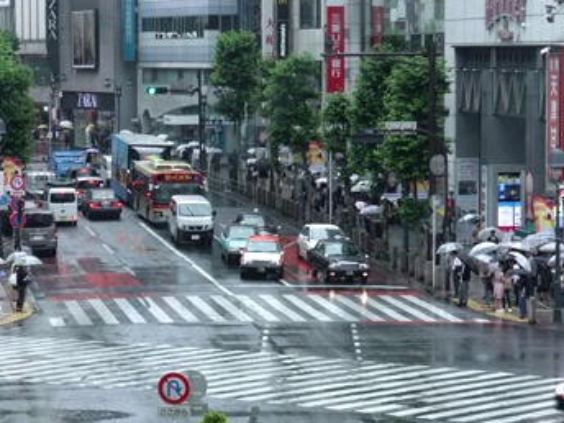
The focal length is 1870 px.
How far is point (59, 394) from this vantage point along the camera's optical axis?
43.4 metres

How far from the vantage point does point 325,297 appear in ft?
212

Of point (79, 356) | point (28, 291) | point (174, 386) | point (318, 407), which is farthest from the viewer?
point (28, 291)

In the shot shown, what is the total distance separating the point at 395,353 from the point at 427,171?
2723cm

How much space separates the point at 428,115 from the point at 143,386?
29387mm

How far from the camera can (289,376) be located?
4636 centimetres

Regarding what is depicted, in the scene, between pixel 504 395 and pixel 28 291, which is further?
pixel 28 291

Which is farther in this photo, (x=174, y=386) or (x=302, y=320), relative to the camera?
(x=302, y=320)

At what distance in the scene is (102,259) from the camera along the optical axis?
250 feet

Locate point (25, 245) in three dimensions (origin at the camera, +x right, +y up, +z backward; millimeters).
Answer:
(-10606, -1389, -77141)

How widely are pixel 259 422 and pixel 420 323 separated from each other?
748 inches

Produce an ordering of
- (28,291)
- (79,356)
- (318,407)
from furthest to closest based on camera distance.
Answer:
1. (28,291)
2. (79,356)
3. (318,407)

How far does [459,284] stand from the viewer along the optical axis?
63.2 meters

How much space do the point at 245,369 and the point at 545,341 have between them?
34.3ft

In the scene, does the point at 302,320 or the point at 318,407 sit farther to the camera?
the point at 302,320

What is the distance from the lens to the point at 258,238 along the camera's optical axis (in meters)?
71.6

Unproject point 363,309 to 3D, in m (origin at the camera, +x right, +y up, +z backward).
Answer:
(2.65, -3.19, -61.38)

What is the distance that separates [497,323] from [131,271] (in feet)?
61.0

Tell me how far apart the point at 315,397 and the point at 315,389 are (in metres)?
1.25

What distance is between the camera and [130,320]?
5853 cm

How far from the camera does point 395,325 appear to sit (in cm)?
5722

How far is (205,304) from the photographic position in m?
62.6

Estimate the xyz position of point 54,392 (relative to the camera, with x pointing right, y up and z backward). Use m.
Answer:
(-5.31, -4.24, -43.64)
